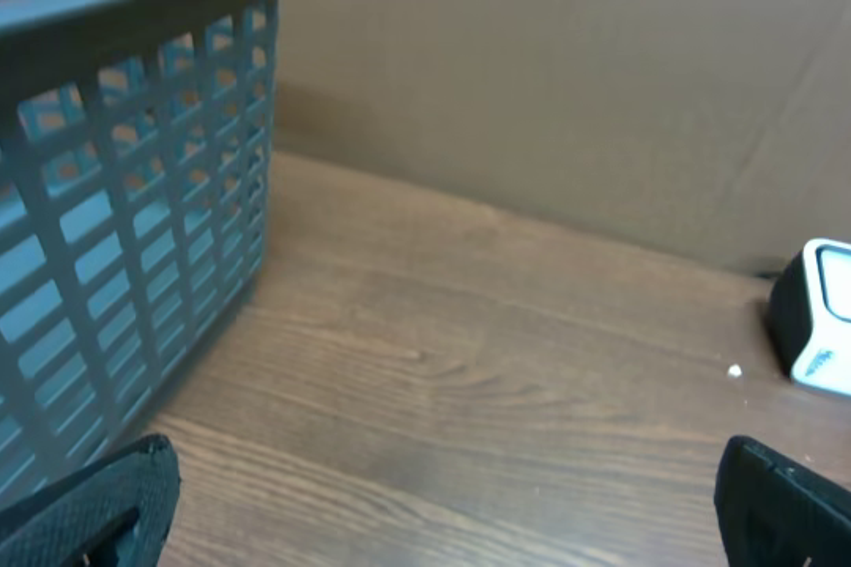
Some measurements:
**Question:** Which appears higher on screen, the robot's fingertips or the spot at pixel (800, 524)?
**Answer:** the robot's fingertips

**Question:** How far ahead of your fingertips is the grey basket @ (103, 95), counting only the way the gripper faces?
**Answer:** 14.7 cm

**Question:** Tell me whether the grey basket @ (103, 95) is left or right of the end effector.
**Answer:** left

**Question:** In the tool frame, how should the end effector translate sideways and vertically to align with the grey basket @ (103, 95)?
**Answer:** left by 13.6 cm and up by 5.1 cm

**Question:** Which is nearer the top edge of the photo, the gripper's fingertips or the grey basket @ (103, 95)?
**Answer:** the grey basket @ (103, 95)

